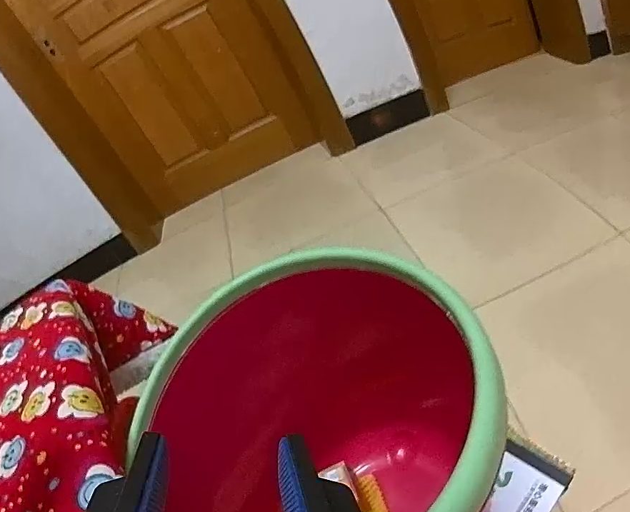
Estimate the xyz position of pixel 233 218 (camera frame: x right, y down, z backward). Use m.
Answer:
(-0.298, -0.144, -1.632)

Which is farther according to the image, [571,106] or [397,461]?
[571,106]

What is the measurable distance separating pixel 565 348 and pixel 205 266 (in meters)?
1.119

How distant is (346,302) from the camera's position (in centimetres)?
31.6

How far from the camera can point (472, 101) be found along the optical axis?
168.4cm

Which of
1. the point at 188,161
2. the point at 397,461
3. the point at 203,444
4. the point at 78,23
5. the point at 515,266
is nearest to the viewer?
the point at 203,444

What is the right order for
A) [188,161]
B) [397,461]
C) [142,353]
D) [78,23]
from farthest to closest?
1. [188,161]
2. [78,23]
3. [142,353]
4. [397,461]

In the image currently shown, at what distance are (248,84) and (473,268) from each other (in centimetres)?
117.0

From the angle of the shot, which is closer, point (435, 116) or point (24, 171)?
point (24, 171)

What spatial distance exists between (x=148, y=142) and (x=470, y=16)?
155.8 centimetres

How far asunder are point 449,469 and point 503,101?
1.626 metres

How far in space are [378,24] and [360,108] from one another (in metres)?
0.343

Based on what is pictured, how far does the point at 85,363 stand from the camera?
0.299 meters

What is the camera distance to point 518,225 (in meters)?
1.057

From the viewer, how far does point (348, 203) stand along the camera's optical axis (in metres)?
1.422

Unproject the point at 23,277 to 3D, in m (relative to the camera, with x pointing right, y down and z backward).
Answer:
(-1.278, 0.054, -1.650)

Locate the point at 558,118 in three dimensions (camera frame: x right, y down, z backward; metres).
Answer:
(0.902, -0.524, -1.381)

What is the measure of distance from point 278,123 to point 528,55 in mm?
1342

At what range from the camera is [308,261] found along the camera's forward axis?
30.9cm

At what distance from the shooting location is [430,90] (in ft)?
5.407

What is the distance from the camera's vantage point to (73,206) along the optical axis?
1.566 m

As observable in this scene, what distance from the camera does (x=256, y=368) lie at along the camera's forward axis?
341mm

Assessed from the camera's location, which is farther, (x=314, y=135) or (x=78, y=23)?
(x=314, y=135)
